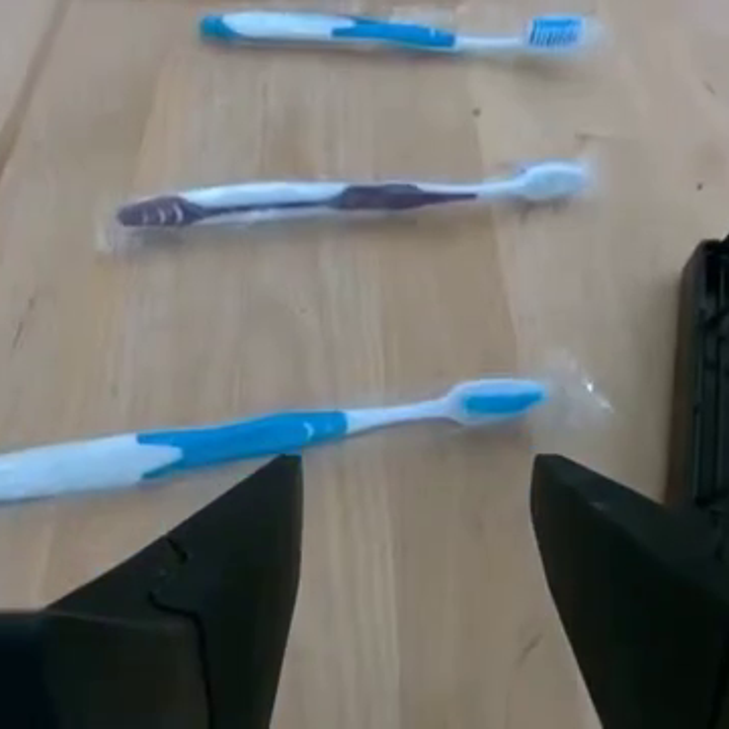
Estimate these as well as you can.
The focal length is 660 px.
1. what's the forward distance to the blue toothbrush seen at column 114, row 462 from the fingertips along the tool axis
6.7 centimetres
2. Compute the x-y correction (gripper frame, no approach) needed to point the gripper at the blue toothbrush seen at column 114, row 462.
Left 7.8 centimetres and down 3.4 centimetres
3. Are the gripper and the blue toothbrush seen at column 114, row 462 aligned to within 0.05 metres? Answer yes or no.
No
